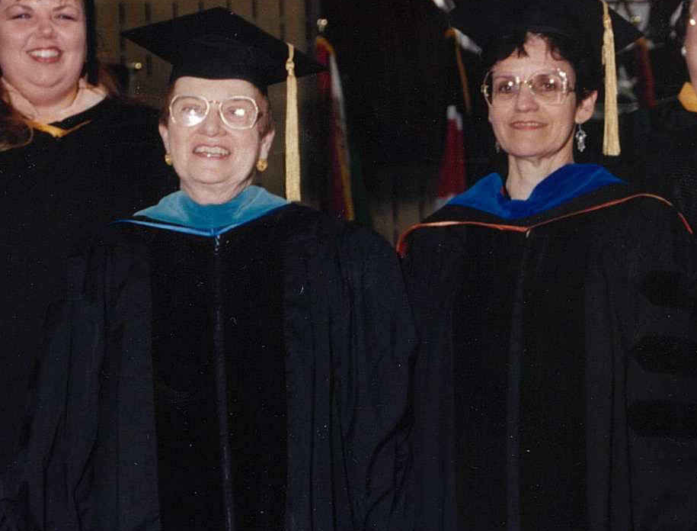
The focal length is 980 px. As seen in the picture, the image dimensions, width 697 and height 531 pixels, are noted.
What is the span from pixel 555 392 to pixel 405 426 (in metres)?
0.38

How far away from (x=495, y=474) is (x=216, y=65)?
1231 mm

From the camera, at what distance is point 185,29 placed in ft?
8.18

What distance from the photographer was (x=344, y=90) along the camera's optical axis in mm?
2863

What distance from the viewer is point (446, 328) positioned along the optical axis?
2479mm

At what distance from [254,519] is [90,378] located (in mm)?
519

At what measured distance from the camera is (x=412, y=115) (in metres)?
2.86

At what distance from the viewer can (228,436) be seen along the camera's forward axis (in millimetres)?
2378

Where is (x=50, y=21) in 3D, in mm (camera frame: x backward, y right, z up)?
(-2652, -807, 660)

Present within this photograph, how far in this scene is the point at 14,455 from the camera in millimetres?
2472

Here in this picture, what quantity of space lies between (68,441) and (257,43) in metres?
1.09

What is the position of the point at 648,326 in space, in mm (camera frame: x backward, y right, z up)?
(-2384, 736, -149)

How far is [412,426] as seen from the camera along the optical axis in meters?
2.49

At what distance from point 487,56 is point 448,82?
29cm

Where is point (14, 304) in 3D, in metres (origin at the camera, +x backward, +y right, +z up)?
(-2.68, -0.90, -0.10)

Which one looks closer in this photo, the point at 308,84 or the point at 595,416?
the point at 595,416

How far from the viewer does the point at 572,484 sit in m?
2.40

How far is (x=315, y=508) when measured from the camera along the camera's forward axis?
7.80 feet

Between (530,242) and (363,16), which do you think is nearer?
(530,242)

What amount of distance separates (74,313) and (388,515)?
0.91 m
